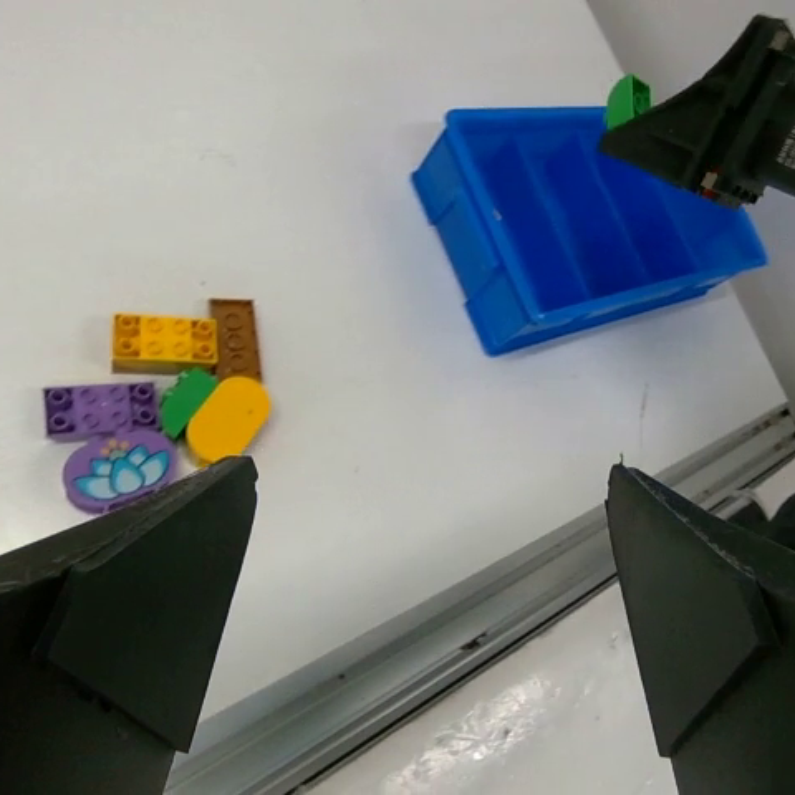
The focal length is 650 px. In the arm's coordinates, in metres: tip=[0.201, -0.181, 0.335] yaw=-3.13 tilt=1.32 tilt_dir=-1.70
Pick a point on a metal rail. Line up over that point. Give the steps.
Metal rail: at (471, 615)
Going straight down, the gripper lands at: (200, 602)
Offset right in the image ≈ 0.201 m
Offset up in the image ≈ 0.003 m
Image right, in the arm's axes = (cos(yaw), sin(yaw)) = (cos(-3.13), sin(-3.13)) = (-1.000, -0.012)
Image up, in the arm's axes = (-sin(yaw), cos(yaw)) = (0.012, -1.000)
Move = offset right × image right + offset up × image up = 0.201 × (-1.000, -0.012) + 0.003 × (0.012, -1.000) = (-0.201, -0.005) m
New position = tip + move = (0.201, -0.181) + (-0.201, -0.005) = (0.000, -0.186) m
Distance to move = √((-0.201)² + (-0.005)²) = 0.201 m
Lined up before the move (within 0.02 m)? 0.201 ≥ 0.02, so no
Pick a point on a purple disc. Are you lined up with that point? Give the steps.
Purple disc: at (120, 472)
Going straight down, the gripper lands at: (200, 602)
Offset right in the image ≈ -0.061 m
Offset up in the image ≈ 0.068 m
Image right, in the arm's axes = (cos(yaw), sin(yaw)) = (cos(-3.13), sin(-3.13)) = (-1.000, -0.012)
Image up, in the arm's axes = (-sin(yaw), cos(yaw)) = (0.012, -1.000)
Move = offset right × image right + offset up × image up = -0.061 × (-1.000, -0.012) + 0.068 × (0.012, -1.000) = (0.062, -0.067) m
New position = tip + move = (0.201, -0.181) + (0.062, -0.067) = (0.263, -0.248) m
Distance to move = √(0.062² + (-0.067)²) = 0.091 m
Lined up (within 0.02 m)? 0.091 ≥ 0.02, so no
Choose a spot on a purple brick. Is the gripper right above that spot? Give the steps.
Purple brick: at (100, 409)
Going straight down, the gripper lands at: (200, 602)
Offset right in the image ≈ -0.079 m
Offset up in the image ≈ 0.108 m
Image right, in the arm's axes = (cos(yaw), sin(yaw)) = (cos(-3.13), sin(-3.13)) = (-1.000, -0.012)
Image up, in the arm's axes = (-sin(yaw), cos(yaw)) = (0.012, -1.000)
Move = offset right × image right + offset up × image up = -0.079 × (-1.000, -0.012) + 0.108 × (0.012, -1.000) = (0.080, -0.107) m
New position = tip + move = (0.201, -0.181) + (0.080, -0.107) = (0.281, -0.288) m
Distance to move = √(0.080² + (-0.107)²) = 0.134 m
Lined up (within 0.02 m)? 0.134 ≥ 0.02, so no
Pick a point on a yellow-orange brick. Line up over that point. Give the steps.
Yellow-orange brick: at (164, 343)
Going straight down, the gripper lands at: (200, 602)
Offset right in the image ≈ -0.051 m
Offset up in the image ≈ 0.157 m
Image right, in the arm's axes = (cos(yaw), sin(yaw)) = (cos(-3.13), sin(-3.13)) = (-1.000, -0.012)
Image up, in the arm's axes = (-sin(yaw), cos(yaw)) = (0.012, -1.000)
Move = offset right × image right + offset up × image up = -0.051 × (-1.000, -0.012) + 0.157 × (0.012, -1.000) = (0.053, -0.156) m
New position = tip + move = (0.201, -0.181) + (0.053, -0.156) = (0.254, -0.337) m
Distance to move = √(0.053² + (-0.156)²) = 0.165 m
Lined up before the move (within 0.02 m)? 0.165 ≥ 0.02, so no
